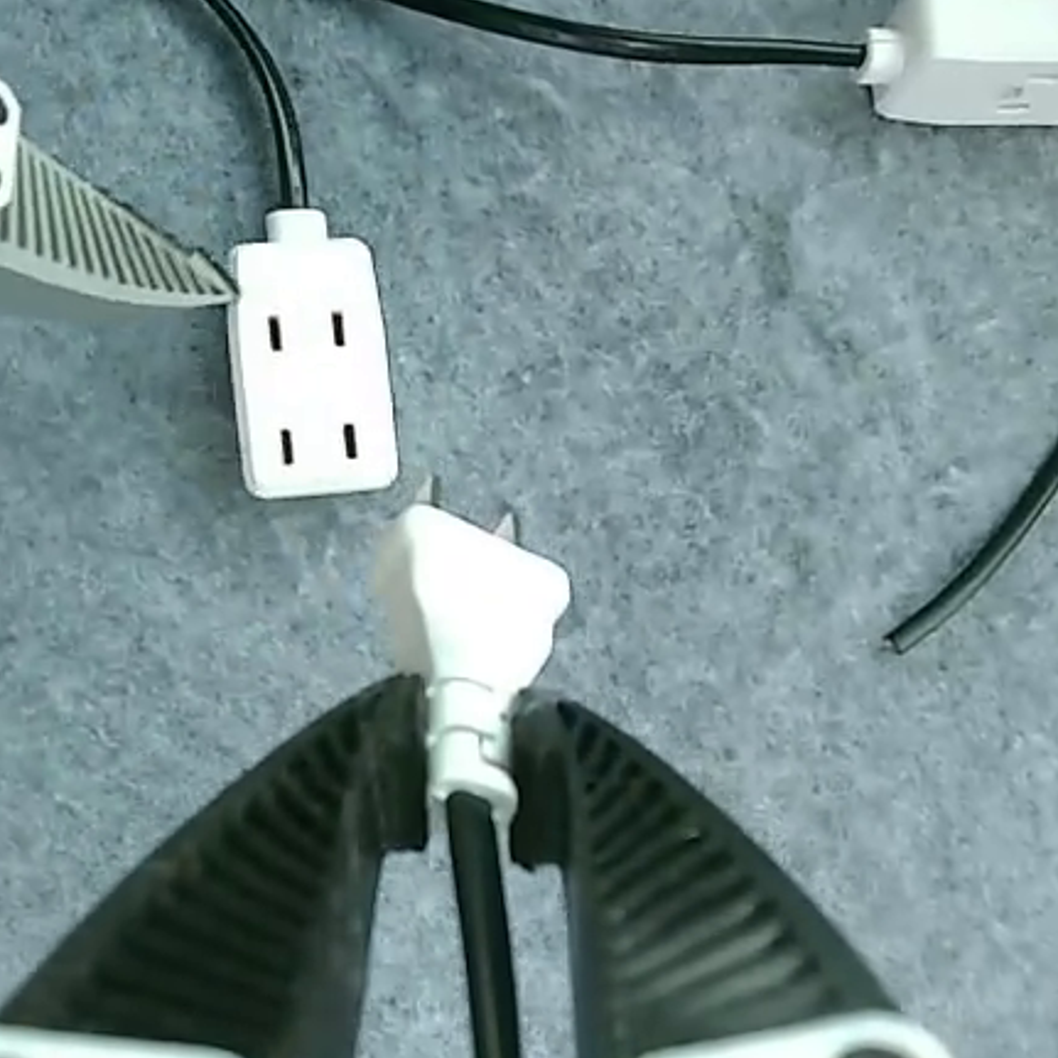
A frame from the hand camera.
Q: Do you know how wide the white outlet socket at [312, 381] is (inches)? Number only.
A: 1.2
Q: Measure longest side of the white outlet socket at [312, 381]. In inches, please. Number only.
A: 2.3
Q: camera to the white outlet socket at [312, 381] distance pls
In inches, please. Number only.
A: 8.8
